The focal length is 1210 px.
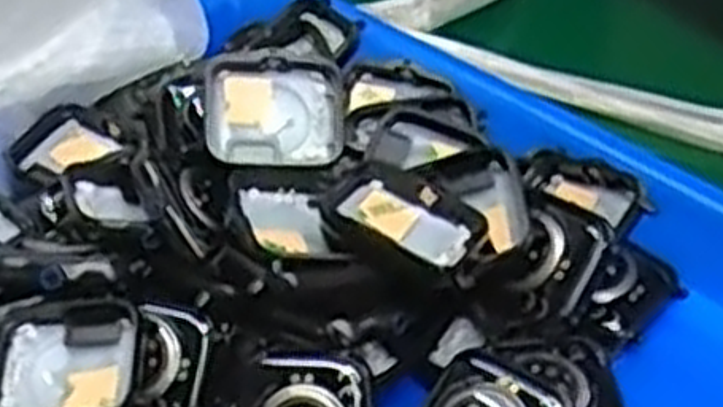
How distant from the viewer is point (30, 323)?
334 mm

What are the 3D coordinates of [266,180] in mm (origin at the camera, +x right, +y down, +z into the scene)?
(-29, -7, 363)

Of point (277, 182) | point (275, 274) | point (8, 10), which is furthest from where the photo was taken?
point (8, 10)

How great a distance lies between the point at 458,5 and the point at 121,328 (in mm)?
210

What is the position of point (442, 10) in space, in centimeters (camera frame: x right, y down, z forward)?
(3.1, -7.4, 47.1)

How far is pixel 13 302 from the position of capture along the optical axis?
1.097ft

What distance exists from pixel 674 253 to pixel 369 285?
103 millimetres

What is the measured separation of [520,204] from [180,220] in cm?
9.8

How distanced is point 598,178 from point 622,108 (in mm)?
78

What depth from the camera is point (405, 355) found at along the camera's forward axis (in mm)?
354

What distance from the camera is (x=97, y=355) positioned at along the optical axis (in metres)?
0.33

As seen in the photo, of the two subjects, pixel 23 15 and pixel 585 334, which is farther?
pixel 23 15

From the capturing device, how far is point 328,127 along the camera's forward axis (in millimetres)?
377

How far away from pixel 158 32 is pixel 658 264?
0.18 metres

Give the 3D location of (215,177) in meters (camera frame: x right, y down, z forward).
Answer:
(-0.044, -0.008, 0.360)

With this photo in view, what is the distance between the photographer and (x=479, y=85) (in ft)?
1.42

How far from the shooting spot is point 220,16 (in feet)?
1.48

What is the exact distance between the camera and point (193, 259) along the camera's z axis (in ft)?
1.14

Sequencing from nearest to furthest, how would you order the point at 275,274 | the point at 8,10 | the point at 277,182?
the point at 275,274, the point at 277,182, the point at 8,10

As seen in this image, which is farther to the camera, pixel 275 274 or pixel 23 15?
pixel 23 15

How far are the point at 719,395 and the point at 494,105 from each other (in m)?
0.13

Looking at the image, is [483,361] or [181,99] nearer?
[483,361]

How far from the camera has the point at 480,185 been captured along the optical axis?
358 millimetres
